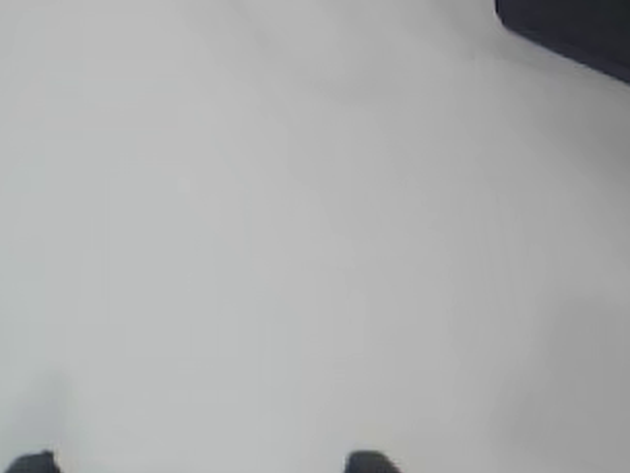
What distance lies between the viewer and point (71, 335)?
1.266ft

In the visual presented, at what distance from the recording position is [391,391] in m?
0.372

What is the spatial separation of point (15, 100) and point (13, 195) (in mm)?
61

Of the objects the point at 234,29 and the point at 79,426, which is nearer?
the point at 79,426

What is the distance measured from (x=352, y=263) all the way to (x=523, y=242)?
0.221ft

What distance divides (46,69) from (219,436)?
0.713ft

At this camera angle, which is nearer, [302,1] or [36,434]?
[36,434]

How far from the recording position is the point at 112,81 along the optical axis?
476mm

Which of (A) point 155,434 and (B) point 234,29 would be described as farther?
(B) point 234,29

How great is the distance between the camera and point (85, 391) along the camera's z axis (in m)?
0.370

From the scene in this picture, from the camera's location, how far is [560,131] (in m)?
0.454

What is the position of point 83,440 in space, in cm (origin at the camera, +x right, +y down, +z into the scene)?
(-8.3, 7.4, 35.8)

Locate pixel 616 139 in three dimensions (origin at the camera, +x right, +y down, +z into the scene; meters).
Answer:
(0.125, -0.040, 0.451)

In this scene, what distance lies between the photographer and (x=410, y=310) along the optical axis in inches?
15.55

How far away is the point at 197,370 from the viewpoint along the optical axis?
37.7cm

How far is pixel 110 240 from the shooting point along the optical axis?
16.36 inches

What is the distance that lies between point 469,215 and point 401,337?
2.61 inches

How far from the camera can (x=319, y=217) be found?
42.4cm

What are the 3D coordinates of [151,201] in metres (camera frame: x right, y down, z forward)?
(-0.069, -0.015, 0.429)

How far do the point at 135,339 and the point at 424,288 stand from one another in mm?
114

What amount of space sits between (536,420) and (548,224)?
0.090 meters
